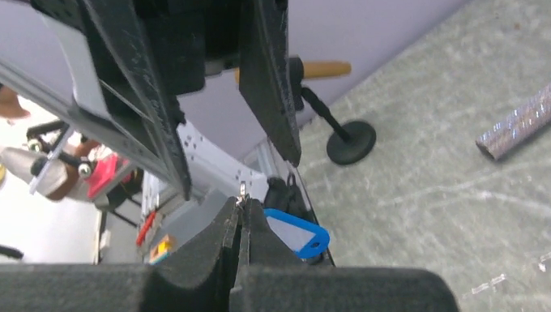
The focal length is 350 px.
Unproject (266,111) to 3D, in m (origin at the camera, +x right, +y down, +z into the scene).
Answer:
(-0.005, -0.024, 0.191)

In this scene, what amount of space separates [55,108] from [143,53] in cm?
70.5

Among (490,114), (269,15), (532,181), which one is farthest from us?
(490,114)

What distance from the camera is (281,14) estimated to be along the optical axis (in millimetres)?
175

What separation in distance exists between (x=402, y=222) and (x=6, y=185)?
9.878 ft

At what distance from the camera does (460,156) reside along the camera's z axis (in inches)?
23.55

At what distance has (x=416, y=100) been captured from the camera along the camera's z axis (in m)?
0.720

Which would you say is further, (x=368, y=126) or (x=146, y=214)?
(x=146, y=214)

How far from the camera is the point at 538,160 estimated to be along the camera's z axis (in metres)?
0.524

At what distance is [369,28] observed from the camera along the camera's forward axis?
0.799 metres

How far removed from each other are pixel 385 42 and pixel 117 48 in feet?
2.571

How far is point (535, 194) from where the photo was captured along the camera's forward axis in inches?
19.79

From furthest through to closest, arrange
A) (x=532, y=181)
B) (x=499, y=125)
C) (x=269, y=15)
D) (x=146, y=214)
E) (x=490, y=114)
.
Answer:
(x=146, y=214) → (x=490, y=114) → (x=499, y=125) → (x=532, y=181) → (x=269, y=15)

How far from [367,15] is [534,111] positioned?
1.283 feet

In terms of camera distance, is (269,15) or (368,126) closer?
(269,15)

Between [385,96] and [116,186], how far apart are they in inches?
47.35

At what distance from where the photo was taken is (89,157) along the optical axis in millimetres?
1461

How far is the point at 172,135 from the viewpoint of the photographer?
0.157 metres

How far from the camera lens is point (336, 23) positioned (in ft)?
2.549

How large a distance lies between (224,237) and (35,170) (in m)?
1.043

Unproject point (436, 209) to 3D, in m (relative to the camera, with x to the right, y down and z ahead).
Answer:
(0.257, 0.086, 0.575)

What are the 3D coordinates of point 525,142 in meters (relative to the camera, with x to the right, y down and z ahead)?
(0.378, -0.021, 0.549)

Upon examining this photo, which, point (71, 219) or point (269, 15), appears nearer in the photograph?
point (269, 15)
